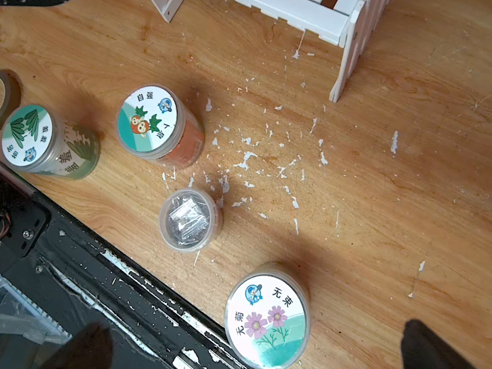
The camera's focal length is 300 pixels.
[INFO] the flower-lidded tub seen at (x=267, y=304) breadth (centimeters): 8.7
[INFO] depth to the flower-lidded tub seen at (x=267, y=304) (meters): 0.292
